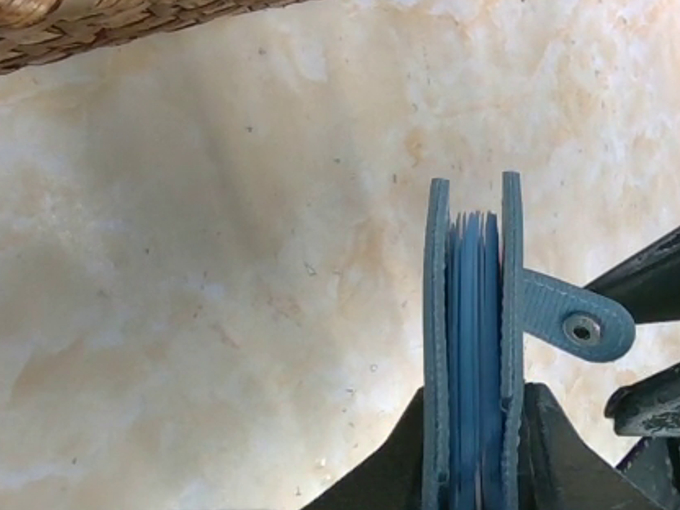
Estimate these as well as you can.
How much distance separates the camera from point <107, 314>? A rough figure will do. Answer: ~21 cm
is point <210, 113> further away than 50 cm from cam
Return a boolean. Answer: false
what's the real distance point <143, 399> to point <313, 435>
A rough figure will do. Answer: ~6 cm
